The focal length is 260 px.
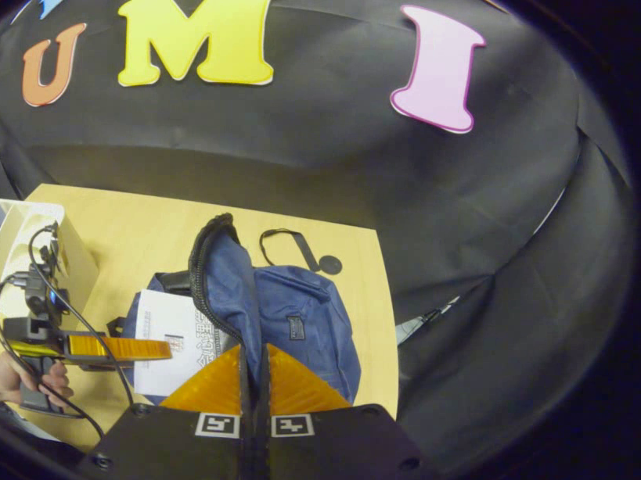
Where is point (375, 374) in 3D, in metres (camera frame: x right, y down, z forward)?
(0.118, 0.273, 0.409)

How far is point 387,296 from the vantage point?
55.1 centimetres

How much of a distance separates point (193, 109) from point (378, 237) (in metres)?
0.575

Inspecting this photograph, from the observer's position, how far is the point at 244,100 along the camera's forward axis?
407 millimetres

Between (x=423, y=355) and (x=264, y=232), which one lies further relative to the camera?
(x=423, y=355)

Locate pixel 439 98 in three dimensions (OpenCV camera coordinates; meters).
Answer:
(0.241, -0.289, 0.371)

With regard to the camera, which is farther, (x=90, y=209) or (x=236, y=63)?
(x=90, y=209)

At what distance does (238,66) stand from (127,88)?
26.1cm

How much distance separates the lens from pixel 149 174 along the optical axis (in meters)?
0.540

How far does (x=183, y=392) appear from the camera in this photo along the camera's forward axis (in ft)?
0.251

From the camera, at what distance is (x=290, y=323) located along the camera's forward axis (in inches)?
15.07

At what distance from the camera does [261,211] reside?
2.154 ft

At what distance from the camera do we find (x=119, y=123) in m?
0.406

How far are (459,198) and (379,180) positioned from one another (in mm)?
206

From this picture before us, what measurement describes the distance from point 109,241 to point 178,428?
61.9 centimetres

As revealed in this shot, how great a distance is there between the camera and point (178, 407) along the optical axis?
0.065 metres

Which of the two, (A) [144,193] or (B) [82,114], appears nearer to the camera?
(B) [82,114]
